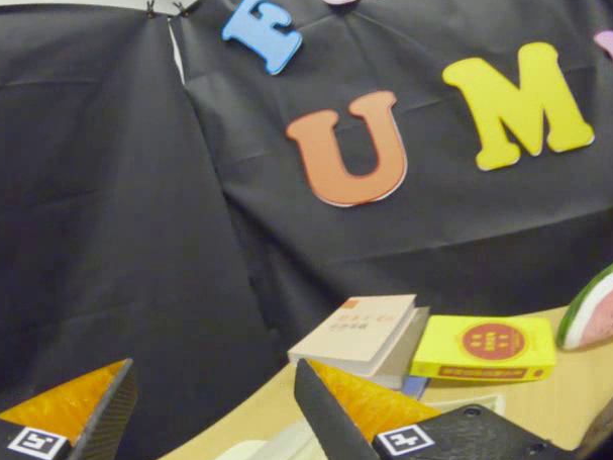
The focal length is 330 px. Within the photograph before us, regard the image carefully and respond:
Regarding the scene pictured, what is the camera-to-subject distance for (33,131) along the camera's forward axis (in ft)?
1.896

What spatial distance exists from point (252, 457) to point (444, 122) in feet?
2.884

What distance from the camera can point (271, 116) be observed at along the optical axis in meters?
0.949

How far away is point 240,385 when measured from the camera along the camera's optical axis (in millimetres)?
996

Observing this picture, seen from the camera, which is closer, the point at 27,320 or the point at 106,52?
the point at 27,320

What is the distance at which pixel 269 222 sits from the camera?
1.002 meters

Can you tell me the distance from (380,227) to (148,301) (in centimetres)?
67.8

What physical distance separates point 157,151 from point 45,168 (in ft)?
1.136

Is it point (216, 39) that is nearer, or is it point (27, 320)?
point (27, 320)

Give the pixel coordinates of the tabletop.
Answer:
[569, 400]

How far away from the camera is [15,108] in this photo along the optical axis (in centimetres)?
52.7

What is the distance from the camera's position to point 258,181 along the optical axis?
1010 millimetres

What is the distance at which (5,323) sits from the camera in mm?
504

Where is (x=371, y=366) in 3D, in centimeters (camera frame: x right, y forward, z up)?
(11.8, 48.2, -25.1)

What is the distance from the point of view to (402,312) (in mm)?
620

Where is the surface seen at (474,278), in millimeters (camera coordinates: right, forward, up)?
(451, 763, -144)

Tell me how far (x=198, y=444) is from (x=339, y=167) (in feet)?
2.688
